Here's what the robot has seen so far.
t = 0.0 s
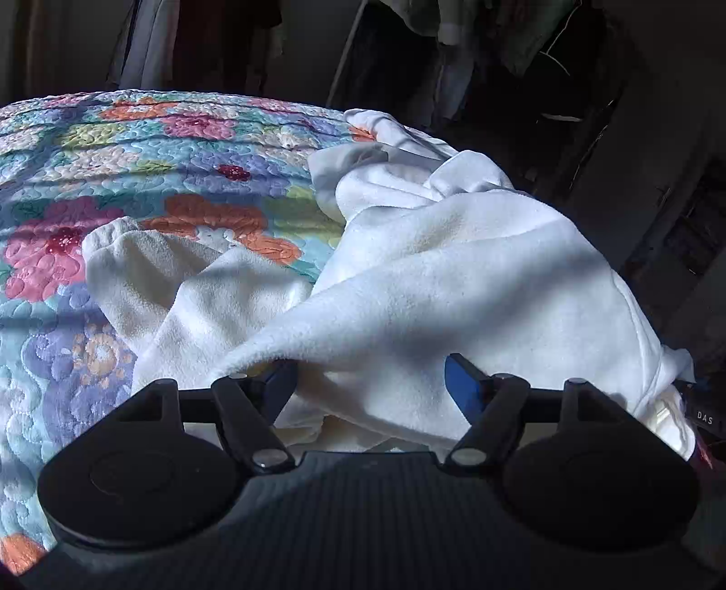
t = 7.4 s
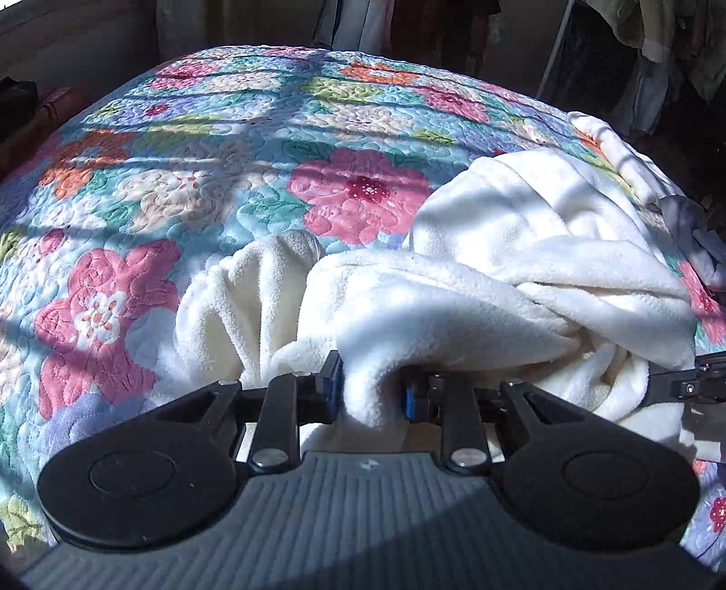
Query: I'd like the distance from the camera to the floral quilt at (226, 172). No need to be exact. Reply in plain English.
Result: Around 34 cm.
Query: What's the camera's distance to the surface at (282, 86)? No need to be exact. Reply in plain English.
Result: Around 52 cm.
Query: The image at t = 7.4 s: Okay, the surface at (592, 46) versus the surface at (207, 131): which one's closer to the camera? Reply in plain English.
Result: The surface at (207, 131) sits closer.
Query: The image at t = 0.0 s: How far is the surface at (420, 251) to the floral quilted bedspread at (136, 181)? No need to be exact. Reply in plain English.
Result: Estimated: 38 cm.
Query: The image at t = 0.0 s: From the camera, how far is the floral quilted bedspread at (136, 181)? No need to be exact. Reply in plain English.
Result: Roughly 34 cm from the viewpoint.
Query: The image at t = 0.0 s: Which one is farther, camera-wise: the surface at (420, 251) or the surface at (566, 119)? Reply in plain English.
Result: The surface at (566, 119).
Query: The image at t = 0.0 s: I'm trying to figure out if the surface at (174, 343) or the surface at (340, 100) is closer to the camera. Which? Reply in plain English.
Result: Pretty sure it's the surface at (174, 343).
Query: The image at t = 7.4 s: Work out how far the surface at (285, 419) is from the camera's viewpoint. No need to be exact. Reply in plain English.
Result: Approximately 7 cm.
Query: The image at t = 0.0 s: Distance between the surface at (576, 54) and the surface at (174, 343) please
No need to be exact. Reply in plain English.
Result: About 166 cm, straight-line.
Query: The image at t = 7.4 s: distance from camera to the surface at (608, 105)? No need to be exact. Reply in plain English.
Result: 94 cm or so.
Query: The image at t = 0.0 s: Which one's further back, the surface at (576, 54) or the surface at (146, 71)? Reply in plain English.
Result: The surface at (576, 54), it's more distant.
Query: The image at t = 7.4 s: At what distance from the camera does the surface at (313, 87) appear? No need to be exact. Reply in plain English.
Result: About 53 cm from the camera.
